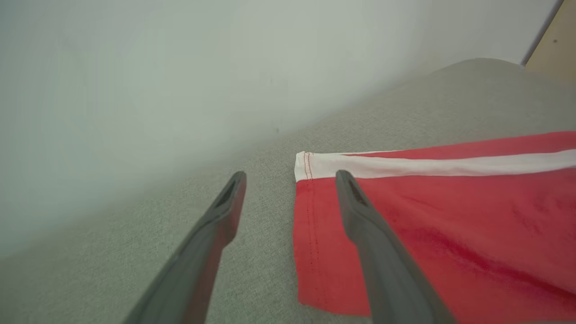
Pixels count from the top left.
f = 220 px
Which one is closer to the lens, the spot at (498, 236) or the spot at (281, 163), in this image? That would be the spot at (498, 236).
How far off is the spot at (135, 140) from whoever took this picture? Roughly 0.349 m.
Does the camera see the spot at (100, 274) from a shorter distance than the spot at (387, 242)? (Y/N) N
